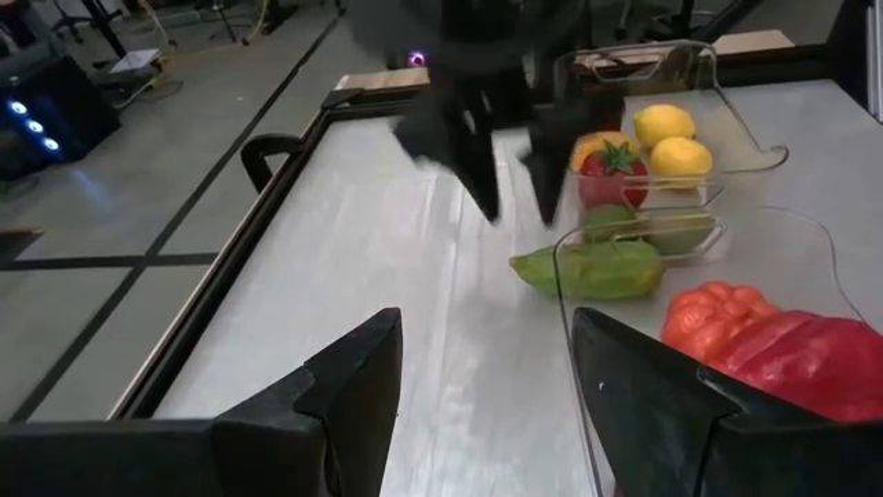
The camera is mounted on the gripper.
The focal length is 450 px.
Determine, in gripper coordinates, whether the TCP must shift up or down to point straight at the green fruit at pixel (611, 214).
In the end effector's frame, the vertical direction toward the green fruit at pixel (611, 214) is down.
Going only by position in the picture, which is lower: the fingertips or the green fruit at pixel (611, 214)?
The fingertips are lower in the picture.
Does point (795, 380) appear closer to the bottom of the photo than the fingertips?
Yes.
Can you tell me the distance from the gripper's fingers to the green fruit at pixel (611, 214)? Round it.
Straight-line range from the fingertips to the green fruit at pixel (611, 214): 32 cm.
